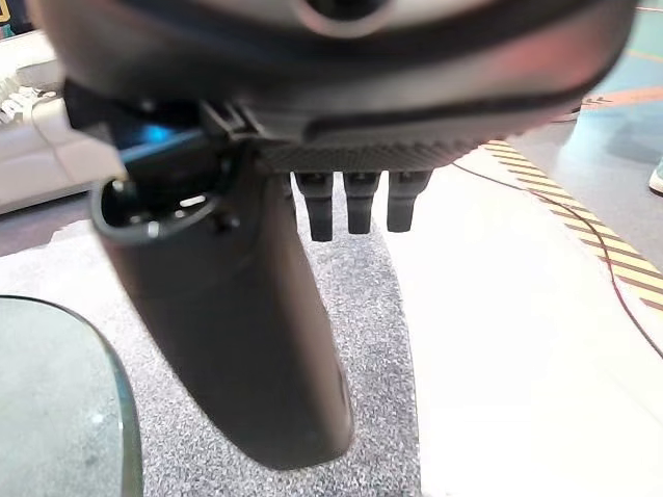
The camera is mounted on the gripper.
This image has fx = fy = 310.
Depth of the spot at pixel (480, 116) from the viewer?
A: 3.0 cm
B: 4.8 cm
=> B
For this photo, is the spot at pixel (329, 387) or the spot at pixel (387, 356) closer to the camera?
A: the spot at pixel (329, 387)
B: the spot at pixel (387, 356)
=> A
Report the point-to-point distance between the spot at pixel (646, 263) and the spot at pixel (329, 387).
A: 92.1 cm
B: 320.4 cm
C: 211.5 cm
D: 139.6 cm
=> A
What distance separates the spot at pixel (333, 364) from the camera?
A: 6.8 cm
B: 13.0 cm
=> A
